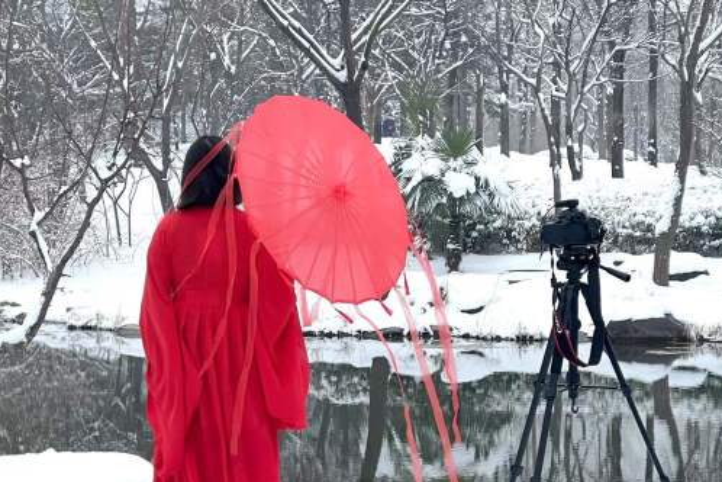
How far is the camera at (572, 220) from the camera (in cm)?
341.4
